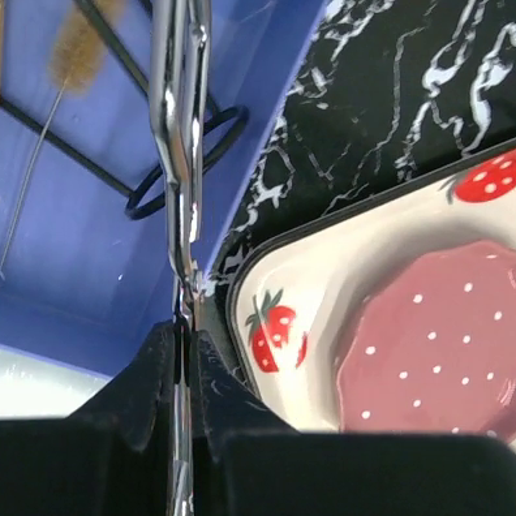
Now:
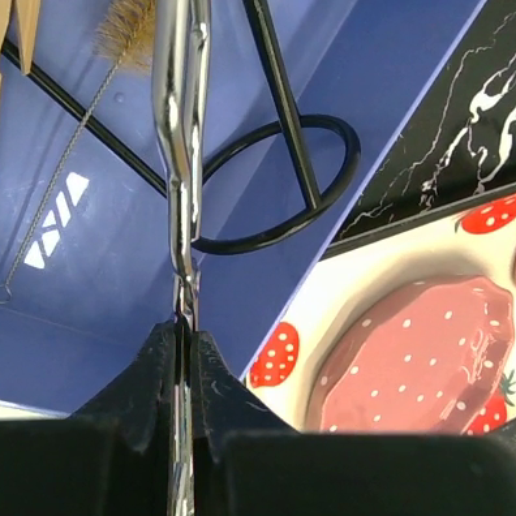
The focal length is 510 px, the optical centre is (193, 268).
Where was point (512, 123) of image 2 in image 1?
[480, 90]
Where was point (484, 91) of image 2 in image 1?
[434, 67]
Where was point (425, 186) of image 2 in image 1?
[399, 163]
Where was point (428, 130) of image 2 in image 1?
[384, 112]
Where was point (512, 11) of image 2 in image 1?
out of view
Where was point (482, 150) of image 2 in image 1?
[455, 120]
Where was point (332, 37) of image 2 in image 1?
[254, 49]
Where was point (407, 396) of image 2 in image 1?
[446, 378]
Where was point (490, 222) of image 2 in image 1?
[491, 188]
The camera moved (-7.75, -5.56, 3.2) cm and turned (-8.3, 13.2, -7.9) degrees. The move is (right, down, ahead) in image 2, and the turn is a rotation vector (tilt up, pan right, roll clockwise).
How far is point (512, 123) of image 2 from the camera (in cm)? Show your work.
Same point in image 1: (480, 90)
Lens distortion: small
Corrected for the turn = (480, 90) rotated by (8.3, -13.2, 7.9) degrees = (377, 58)
Disparity in x = 377 - 512 = -135 px
Pixels from centre = 377 - 193 = 184 px
Depth = (focal length · move right - pixels from centre · move ahead) / disparity = (510 · (-7.75) - 184 · 3.2) / (-135) = (-3952.5 - 588.8) / (-135) = -4541.3 / (-135) = 33.6 cm
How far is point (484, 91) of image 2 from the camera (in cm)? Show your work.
Same point in image 1: (434, 67)
Lens distortion: small
Corrected for the turn = (434, 67) rotated by (8.3, -13.2, 7.9) degrees = (342, 25)
Disparity in x = 342 - 484 = -142 px
Pixels from centre = 342 - 193 = 149 px
Depth = (focal length · move right - pixels from centre · move ahead) / disparity = (510 · (-7.75) - 149 · 3.2) / (-142) = (-3952.5 - 476.8) / (-142) = -4429.3 / (-142) = 31.2 cm
